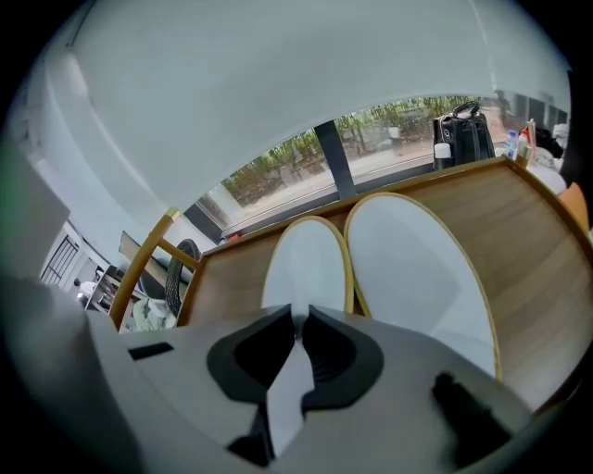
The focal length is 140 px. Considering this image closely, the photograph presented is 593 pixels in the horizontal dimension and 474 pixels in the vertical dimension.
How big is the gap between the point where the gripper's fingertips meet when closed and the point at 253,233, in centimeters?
16.4

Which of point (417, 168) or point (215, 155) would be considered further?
point (417, 168)

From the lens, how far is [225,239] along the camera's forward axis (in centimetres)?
94.7

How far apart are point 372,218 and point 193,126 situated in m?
0.654

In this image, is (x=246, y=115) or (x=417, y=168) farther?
(x=417, y=168)

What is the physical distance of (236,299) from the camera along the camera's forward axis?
18.6 cm

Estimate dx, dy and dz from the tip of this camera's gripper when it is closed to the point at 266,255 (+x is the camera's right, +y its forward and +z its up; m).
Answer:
(-0.044, 0.104, 0.025)

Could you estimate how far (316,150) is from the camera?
0.653 m

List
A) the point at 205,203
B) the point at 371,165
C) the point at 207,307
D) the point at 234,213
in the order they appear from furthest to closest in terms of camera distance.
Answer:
1. the point at 234,213
2. the point at 205,203
3. the point at 371,165
4. the point at 207,307

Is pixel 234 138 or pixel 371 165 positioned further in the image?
pixel 371 165

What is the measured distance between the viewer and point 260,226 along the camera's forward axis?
34.05 inches

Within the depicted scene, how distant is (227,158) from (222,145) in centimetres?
5.3

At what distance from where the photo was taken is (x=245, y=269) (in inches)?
8.42

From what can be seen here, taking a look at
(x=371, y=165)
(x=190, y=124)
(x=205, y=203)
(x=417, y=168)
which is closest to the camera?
(x=190, y=124)

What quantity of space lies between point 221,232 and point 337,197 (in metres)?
0.863

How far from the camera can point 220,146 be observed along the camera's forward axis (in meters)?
0.430

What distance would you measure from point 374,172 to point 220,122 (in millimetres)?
699

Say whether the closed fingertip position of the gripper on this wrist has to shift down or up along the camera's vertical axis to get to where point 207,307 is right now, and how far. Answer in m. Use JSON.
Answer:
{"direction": "down", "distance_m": 0.072}

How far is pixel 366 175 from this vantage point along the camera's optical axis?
24.76 inches

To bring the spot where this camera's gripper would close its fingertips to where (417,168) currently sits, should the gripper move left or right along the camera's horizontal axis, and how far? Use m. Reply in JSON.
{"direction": "right", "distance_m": 0.571}

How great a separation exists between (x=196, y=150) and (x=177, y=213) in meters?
0.359

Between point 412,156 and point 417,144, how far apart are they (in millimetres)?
106

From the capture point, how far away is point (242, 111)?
0.345 meters

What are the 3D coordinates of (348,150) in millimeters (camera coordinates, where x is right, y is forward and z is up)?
(251, 622, 441)

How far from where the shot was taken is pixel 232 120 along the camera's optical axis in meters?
0.365

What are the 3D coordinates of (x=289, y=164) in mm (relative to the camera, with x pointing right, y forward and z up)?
(-55, 725, 406)

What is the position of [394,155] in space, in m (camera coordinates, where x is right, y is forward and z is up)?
(0.532, 0.629, 0.462)
